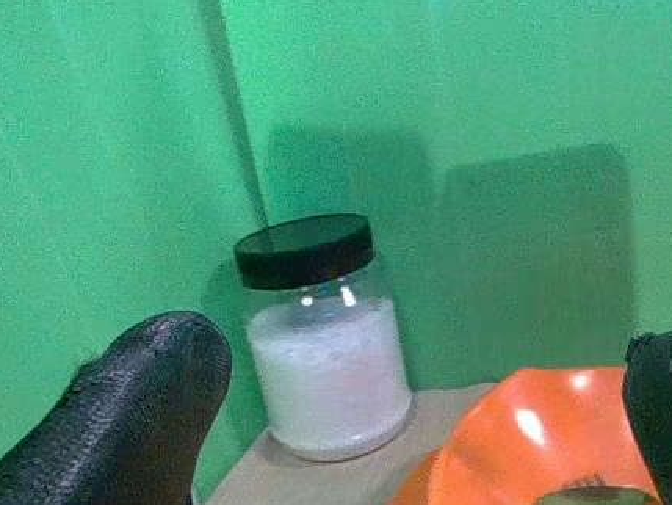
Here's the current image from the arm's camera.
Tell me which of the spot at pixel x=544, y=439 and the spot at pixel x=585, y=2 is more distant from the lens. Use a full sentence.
Between the spot at pixel x=585, y=2 and the spot at pixel x=544, y=439, the one that lies farther from the camera is the spot at pixel x=585, y=2.
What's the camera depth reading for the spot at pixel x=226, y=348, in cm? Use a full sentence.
Seen from the camera, the spot at pixel x=226, y=348 lies at a depth of 10.1 centimeters.
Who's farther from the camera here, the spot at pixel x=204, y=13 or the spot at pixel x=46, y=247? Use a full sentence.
For the spot at pixel x=204, y=13 versus the spot at pixel x=46, y=247, the deeper object is the spot at pixel x=204, y=13.
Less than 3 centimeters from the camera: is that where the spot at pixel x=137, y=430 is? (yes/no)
no
